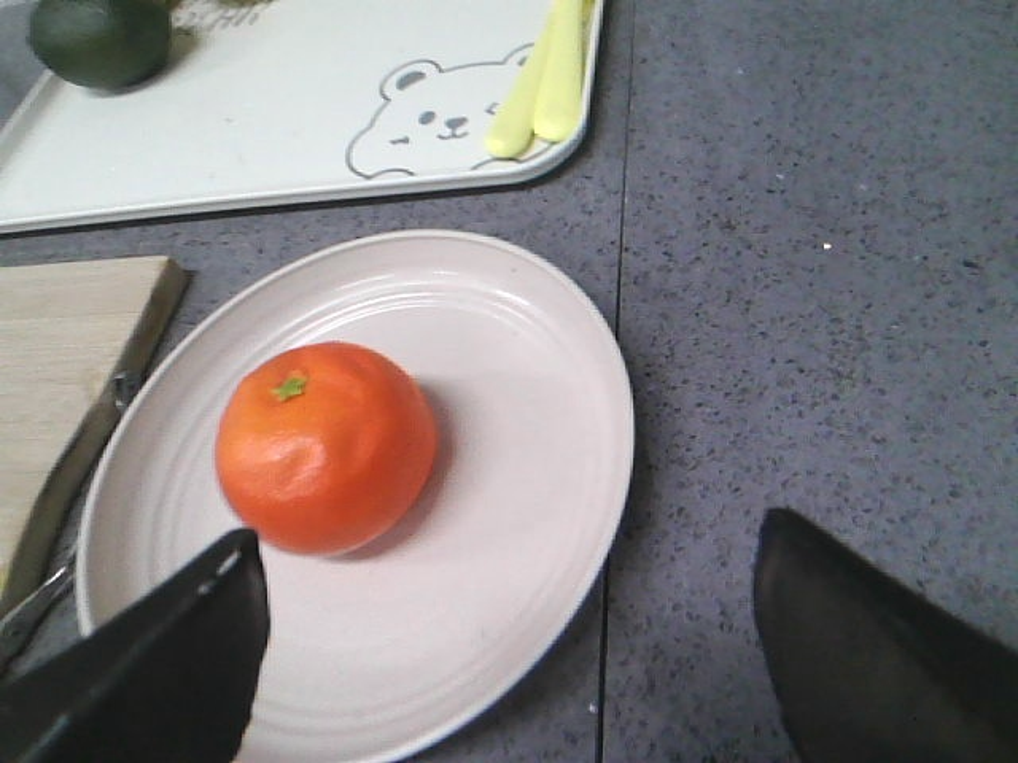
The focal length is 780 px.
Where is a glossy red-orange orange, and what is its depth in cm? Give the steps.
Position in the image: (326, 441)
Opposite edges: (233, 508), (418, 385)
Apparent size = √((418 − 233)² + (508 − 385)²) = 222 px
Actual size ≈ 6.9 cm
Depth = focal length × actual size ÷ apparent size = 780 × 6.9 ÷ 222 = 24.2 cm
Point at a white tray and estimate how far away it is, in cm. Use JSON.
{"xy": [283, 102], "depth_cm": 45.1}
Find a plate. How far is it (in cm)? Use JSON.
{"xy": [401, 635], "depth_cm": 24.9}
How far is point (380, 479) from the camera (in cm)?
23.9
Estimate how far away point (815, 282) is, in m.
0.284
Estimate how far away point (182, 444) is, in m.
0.308
